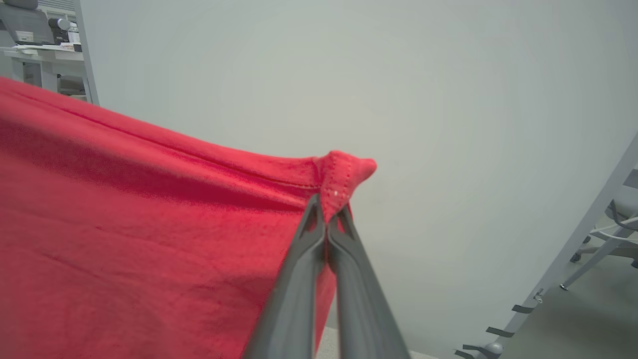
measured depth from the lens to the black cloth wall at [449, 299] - Not found
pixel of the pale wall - [398, 75]
